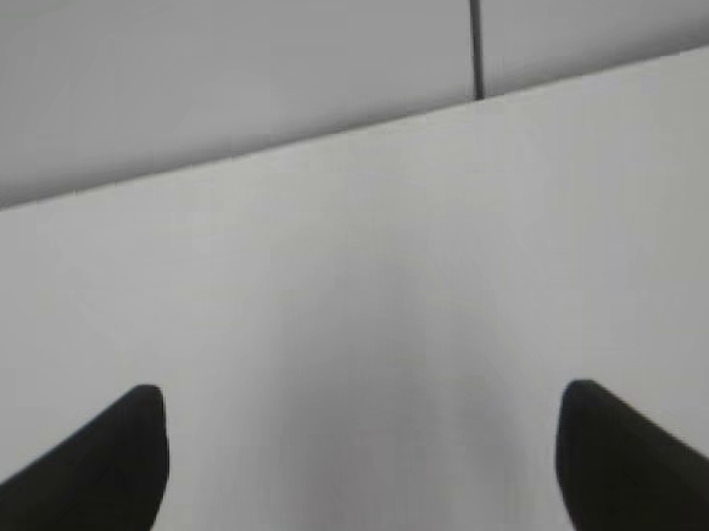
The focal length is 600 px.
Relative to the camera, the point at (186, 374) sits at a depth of 34.2cm.
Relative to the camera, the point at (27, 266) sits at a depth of 42.6cm.
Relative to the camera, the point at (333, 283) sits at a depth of 34.3cm.
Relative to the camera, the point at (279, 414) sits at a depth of 31.3cm.
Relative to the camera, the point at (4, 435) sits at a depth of 35.8cm.
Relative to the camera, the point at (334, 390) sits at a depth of 31.1cm.
